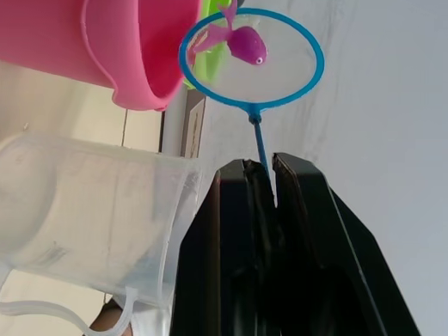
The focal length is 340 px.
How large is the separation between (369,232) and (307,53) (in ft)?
0.477

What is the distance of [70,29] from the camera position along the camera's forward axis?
14.2 centimetres

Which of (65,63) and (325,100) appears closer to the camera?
(65,63)

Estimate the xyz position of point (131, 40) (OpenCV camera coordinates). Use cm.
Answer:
(-3.9, -5.5, 14.4)

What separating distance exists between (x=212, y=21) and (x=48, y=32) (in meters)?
0.080

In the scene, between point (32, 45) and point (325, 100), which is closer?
point (32, 45)

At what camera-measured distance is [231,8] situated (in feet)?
0.606

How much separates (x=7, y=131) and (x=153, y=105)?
104mm

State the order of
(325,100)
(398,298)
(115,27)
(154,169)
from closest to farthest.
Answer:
(398,298) < (115,27) < (154,169) < (325,100)

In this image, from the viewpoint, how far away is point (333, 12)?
64.6 cm

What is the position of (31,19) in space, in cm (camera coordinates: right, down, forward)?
(-8.4, -6.5, 14.6)

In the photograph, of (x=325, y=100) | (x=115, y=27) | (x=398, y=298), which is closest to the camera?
(x=398, y=298)

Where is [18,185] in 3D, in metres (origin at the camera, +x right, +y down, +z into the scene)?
(-0.131, 0.011, 0.213)

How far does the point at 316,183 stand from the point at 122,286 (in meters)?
0.163

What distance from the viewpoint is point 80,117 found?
291mm

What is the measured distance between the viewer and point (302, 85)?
0.178 meters

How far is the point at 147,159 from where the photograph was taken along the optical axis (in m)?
0.209

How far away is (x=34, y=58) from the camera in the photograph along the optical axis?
16.6cm

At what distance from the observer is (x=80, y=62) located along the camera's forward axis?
0.510 feet

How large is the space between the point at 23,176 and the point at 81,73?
0.300ft

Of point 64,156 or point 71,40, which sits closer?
point 71,40

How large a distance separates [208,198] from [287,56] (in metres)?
0.136

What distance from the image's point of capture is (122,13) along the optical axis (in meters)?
0.138
